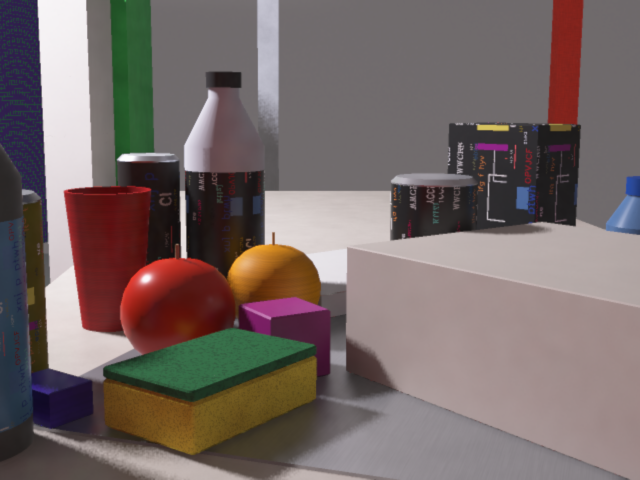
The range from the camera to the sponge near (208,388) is 43.8 cm.
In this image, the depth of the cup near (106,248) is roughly 66.2 cm.
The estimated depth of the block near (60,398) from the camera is 47.4 cm.
